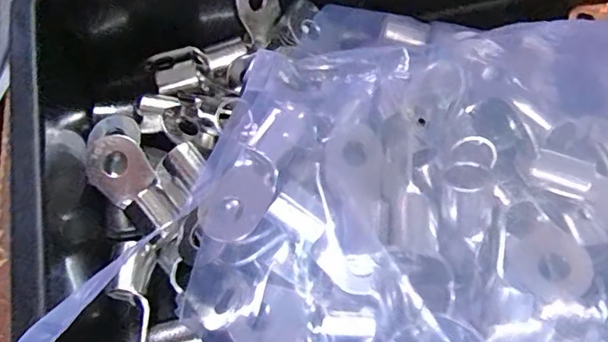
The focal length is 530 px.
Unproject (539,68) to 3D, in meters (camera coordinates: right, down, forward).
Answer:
(0.088, -0.039, 0.198)

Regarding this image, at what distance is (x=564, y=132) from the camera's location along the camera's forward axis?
196 millimetres

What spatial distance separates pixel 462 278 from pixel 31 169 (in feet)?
0.483

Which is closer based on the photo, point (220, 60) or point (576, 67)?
point (576, 67)

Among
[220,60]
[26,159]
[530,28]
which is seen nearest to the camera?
[26,159]

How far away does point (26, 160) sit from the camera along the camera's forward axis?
176mm

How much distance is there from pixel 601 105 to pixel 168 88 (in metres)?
0.181

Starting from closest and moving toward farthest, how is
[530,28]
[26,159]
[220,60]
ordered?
[26,159] < [530,28] < [220,60]

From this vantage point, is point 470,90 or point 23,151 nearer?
point 23,151

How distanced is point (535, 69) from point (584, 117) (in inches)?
0.98

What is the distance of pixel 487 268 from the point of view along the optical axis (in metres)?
0.174

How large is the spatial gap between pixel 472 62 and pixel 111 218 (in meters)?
0.160

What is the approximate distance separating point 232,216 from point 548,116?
12.3 centimetres

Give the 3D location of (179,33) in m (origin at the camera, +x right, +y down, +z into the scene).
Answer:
(-0.061, -0.068, 0.262)

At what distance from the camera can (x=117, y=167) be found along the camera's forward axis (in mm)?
216

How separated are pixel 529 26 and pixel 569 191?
0.063 m

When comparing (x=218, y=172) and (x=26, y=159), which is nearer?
(x=26, y=159)

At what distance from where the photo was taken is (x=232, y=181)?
0.646ft

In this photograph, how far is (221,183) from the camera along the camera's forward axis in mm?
197

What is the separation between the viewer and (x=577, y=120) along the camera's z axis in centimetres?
19.3

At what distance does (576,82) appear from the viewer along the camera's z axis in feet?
0.630

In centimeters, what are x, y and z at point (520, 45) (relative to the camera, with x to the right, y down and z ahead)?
(8.2, -4.8, 20.1)

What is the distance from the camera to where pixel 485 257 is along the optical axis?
174 mm
